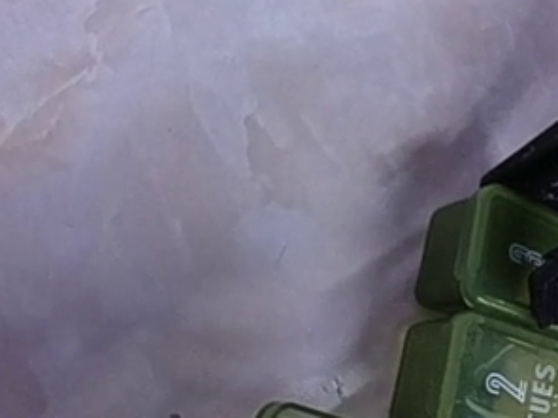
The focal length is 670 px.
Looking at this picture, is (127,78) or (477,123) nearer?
(127,78)

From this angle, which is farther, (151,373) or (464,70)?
(464,70)

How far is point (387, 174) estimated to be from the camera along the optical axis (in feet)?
0.534

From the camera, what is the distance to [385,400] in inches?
5.85

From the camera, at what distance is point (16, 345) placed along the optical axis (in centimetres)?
12.2

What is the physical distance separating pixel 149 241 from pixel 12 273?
2.9 cm

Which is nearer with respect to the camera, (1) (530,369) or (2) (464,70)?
(1) (530,369)

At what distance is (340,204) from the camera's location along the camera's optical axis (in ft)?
0.511

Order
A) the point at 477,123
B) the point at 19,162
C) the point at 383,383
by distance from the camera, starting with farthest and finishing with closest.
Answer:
the point at 477,123 > the point at 383,383 > the point at 19,162

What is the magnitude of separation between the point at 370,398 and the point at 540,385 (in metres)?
0.038

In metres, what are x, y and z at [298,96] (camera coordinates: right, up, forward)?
(0.005, 0.027, 0.158)

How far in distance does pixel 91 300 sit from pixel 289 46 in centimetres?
7.7

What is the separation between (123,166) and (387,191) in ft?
0.210

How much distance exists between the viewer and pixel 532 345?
0.447ft

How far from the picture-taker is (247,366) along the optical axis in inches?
5.46

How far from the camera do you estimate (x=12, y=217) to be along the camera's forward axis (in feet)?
0.416

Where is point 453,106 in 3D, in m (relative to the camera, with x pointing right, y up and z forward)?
(0.047, 0.028, 0.176)

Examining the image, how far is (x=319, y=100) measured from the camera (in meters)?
0.160

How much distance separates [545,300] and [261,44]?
8.8cm

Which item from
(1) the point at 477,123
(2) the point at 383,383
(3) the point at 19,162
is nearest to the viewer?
(3) the point at 19,162

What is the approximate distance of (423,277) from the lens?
152mm

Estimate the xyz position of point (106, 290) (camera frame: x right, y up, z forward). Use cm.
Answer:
(-3.5, -1.7, 13.1)
